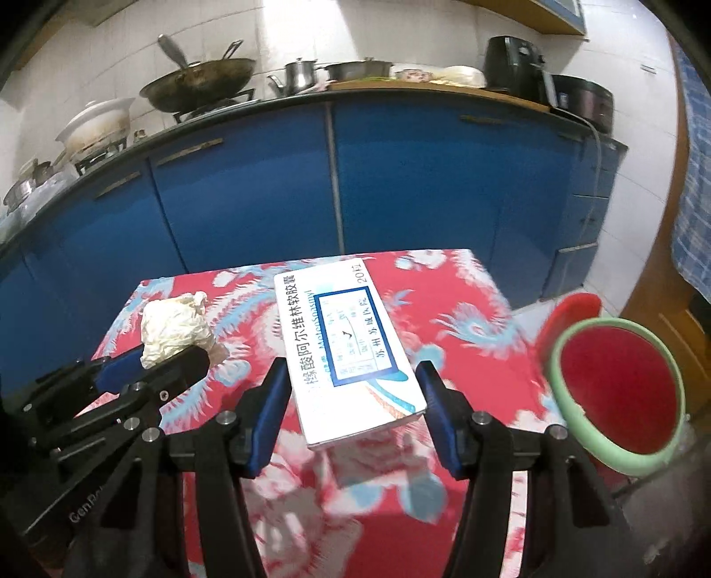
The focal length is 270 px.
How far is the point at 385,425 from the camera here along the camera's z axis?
90mm

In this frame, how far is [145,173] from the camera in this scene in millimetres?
392

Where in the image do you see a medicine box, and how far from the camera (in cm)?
[347,351], 10.5 cm

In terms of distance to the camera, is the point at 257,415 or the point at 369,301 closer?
the point at 257,415

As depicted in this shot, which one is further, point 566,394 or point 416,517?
point 566,394

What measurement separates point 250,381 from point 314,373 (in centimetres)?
16.0

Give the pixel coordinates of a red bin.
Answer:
(618,391)

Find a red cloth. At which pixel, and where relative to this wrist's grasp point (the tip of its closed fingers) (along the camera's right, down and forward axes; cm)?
[453, 303], offset (11.0, -2.7, 15.8)

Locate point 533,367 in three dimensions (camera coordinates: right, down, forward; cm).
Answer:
(16.6, 6.7, 20.5)

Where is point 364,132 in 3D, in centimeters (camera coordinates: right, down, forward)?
(2.3, -31.9, 46.6)

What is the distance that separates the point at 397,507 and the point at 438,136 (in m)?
0.619

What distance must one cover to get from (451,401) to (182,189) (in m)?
0.576

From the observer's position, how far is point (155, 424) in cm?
7.4

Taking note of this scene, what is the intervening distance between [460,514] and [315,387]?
5.64 inches

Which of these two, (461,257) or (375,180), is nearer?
(461,257)

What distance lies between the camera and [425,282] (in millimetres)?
321

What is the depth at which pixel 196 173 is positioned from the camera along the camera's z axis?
0.431 metres

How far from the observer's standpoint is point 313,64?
626 mm

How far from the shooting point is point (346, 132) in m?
0.460

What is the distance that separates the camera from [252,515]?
0.135 metres
